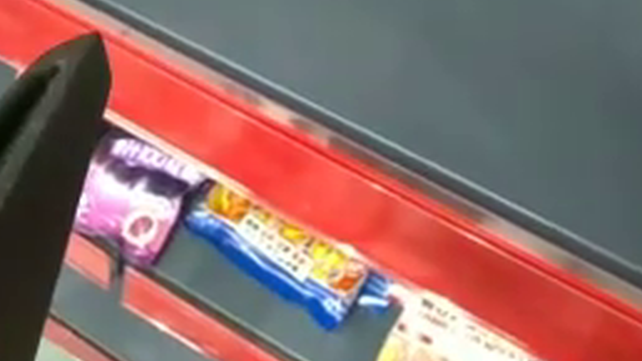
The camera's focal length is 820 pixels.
z offset the point at (x=58, y=339) from the point at (x=533, y=88) - 854 mm
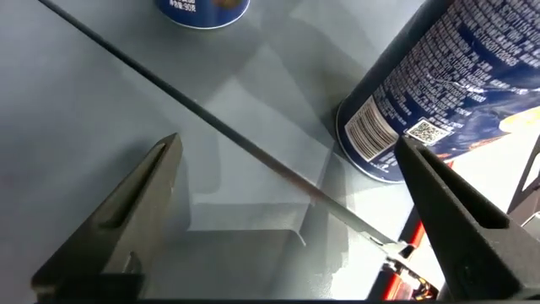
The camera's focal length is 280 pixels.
z offset the point at (x=172, y=258) from the point at (x=115, y=240) - 69 mm
